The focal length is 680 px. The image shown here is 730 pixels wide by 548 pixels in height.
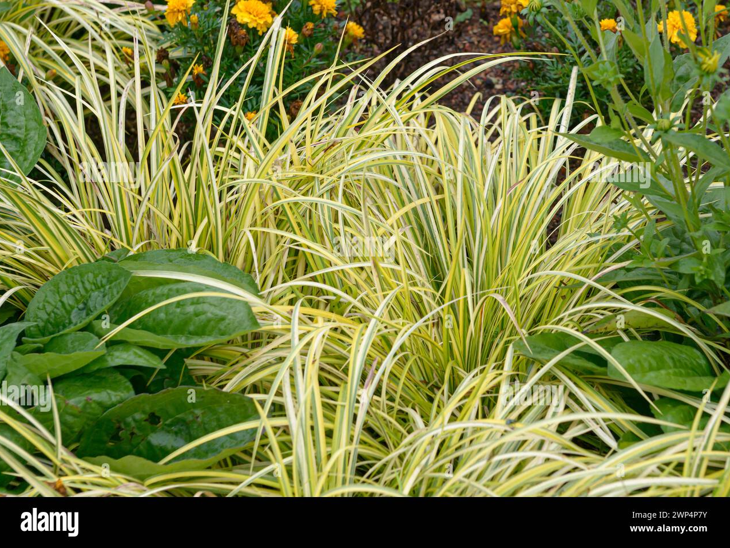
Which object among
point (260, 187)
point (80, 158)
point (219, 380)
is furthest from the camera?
point (80, 158)

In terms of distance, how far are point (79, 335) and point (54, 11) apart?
78.0 inches

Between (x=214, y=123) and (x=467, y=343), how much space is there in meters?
1.39

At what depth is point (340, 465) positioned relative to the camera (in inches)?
48.6

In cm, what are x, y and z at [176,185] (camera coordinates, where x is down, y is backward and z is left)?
(-24, -183, 51)

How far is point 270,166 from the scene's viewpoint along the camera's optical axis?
73.4 inches

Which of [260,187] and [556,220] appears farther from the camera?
[556,220]

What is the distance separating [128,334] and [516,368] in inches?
33.2

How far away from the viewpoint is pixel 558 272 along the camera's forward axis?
149 centimetres

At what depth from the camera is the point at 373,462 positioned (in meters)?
1.38

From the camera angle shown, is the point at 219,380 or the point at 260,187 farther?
the point at 260,187

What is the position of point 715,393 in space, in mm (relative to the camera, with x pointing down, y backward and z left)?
(243, -1379, -711)

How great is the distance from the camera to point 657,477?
1168mm

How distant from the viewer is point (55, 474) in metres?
1.25

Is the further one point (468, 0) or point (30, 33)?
point (468, 0)

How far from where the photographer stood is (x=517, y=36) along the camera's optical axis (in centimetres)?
253

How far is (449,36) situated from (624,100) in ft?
2.74

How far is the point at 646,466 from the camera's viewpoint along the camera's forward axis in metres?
1.21

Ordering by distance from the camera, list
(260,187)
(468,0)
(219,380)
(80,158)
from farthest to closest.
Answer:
(468,0) > (80,158) > (260,187) > (219,380)

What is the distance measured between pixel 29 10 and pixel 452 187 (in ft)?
5.67

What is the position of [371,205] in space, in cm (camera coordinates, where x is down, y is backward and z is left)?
(-19, -190, -2)

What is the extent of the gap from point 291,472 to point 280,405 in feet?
0.61
